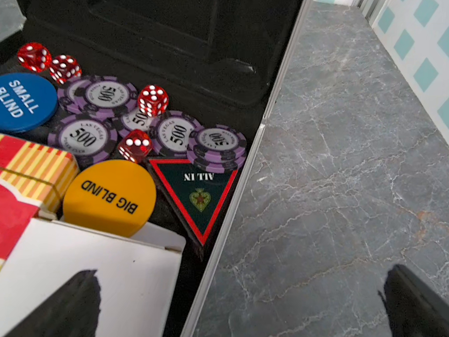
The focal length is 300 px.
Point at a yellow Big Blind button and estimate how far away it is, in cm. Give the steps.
Position in the image: (109, 197)
Opposite edges: (69, 185), (154, 205)
Apparent size = sqrt((154 - 69)^2 + (205 - 185)^2) = 87 px
Real size ≈ 4.9 cm
Depth = focal length * real size / apparent size = 300 * 4.9 / 87 = 16.9 cm
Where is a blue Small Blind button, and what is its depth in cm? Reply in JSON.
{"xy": [12, 101], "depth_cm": 20.1}
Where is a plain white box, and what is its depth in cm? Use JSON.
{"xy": [125, 297], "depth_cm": 12.9}
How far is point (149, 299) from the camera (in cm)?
13.0
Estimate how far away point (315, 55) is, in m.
0.35
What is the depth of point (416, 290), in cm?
8.1
